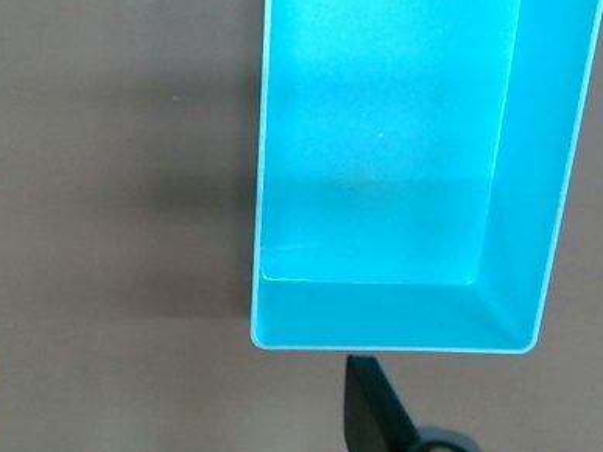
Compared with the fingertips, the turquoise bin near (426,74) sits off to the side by 8.1 in right.
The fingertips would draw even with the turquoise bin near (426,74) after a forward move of 15.2 in.
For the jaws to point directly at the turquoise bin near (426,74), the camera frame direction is up.
